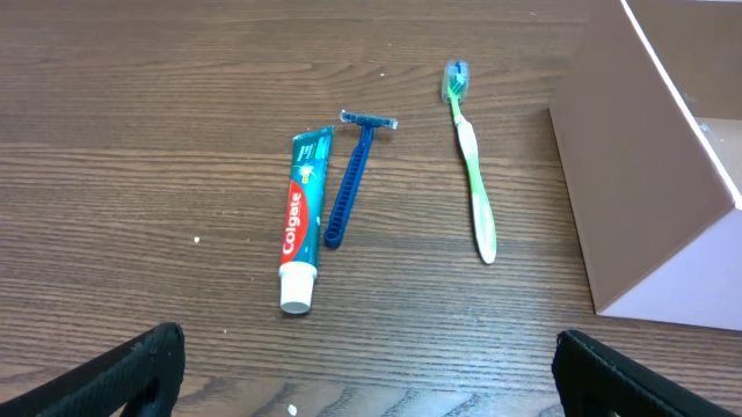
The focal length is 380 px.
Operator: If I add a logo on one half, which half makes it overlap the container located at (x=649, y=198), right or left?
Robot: right
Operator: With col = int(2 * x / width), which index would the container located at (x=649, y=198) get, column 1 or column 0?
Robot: column 1
